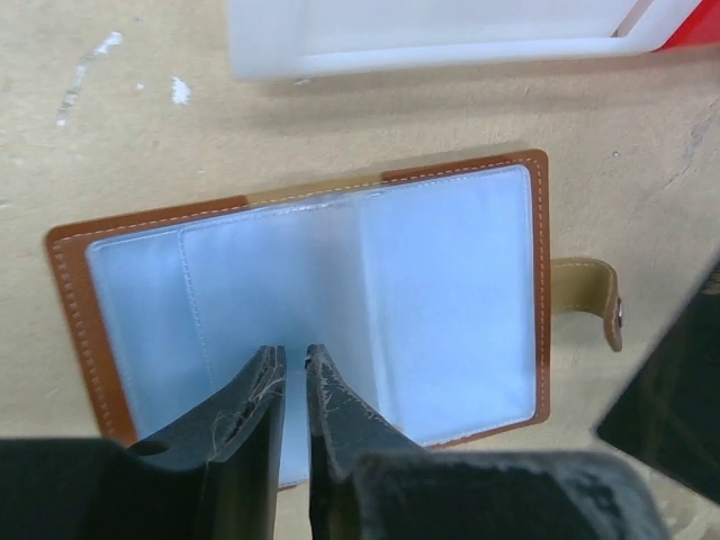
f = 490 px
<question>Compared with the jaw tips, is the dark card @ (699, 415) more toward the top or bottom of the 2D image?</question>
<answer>Bottom.</answer>
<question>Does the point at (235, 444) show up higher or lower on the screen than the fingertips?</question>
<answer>Lower.</answer>
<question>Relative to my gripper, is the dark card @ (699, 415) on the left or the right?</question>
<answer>Right.</answer>
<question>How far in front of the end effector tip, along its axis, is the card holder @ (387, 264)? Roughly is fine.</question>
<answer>0.03 meters.</answer>
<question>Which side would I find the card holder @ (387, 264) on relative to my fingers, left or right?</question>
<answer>Right.</answer>
